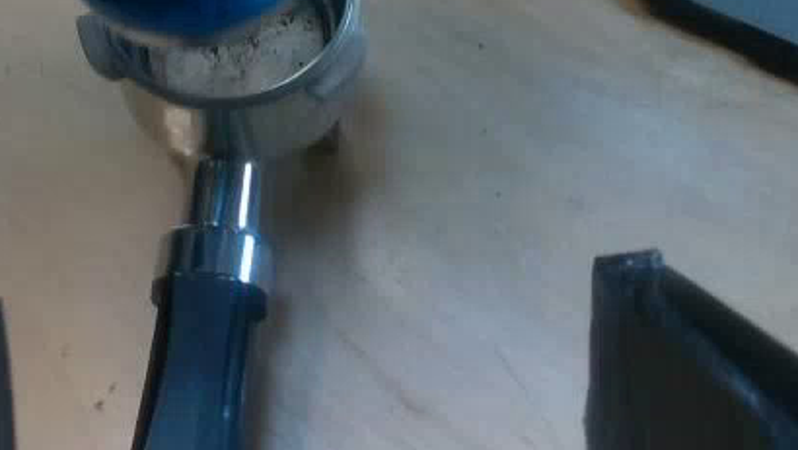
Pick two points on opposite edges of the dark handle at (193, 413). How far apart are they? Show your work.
True size: about 2.0 cm
Opposite edges: (143, 407), (240, 420)
Apparent size = sqrt((240 - 143)^2 + (420 - 407)^2) = 98 px
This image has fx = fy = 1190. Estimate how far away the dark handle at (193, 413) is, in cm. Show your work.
Distance from the camera = focal length * true size / apparent size = 1190 * 2.0 / 98 = 24.3 cm
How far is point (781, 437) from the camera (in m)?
0.082
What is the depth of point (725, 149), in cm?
31.1
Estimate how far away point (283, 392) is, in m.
0.277
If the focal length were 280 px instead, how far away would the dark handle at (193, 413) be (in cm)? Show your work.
Distance from the camera = focal length * true size / apparent size = 280 * 2.0 / 98 = 5.7 cm
